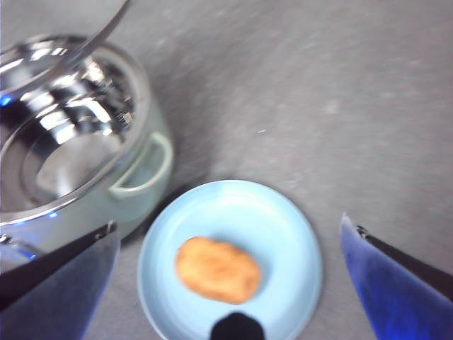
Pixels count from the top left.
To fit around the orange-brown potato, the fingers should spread 5.7 centimeters.
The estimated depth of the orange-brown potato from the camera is 31.7 centimeters.
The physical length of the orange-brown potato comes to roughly 8.8 centimeters.
